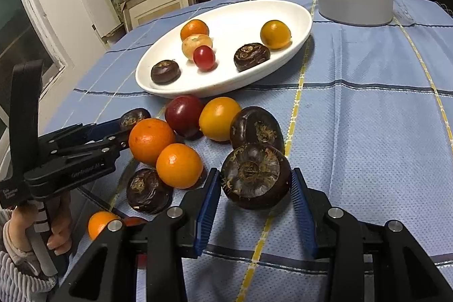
Someone wants to drag the white plate near <235, 24> to the tall white plastic jug near <360, 2>. Do they drag it right or left in the picture?
Answer:
right
Should the dark brown round fruit near <255, 173> go down or up in the frame in order to reach the tall white plastic jug near <360, 2>?
Answer:
up
If the gripper picked up the tall white plastic jug near <360, 2>, would it bring it closer to the camera or farther from the camera to place it at the dark brown round fruit near <255, 173>?
Answer:
closer
In this wrist-camera shot, is the dark brown round fruit near <255, 173> to the right or the left of the tall white plastic jug near <360, 2>?
Answer:
left
